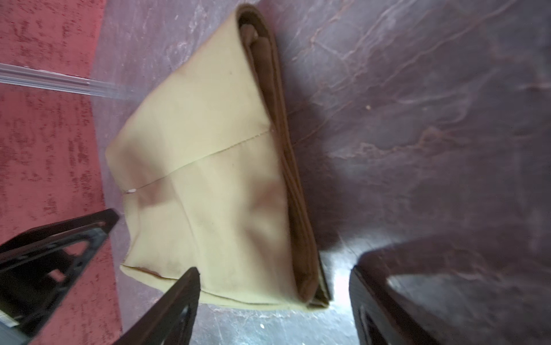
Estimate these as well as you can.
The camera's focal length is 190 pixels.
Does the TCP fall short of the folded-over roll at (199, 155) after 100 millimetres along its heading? no
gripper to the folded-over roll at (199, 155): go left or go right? left
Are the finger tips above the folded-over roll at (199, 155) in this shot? no
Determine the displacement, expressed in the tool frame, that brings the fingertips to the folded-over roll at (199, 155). 53 millimetres to the left, 34 millimetres up and 66 millimetres forward
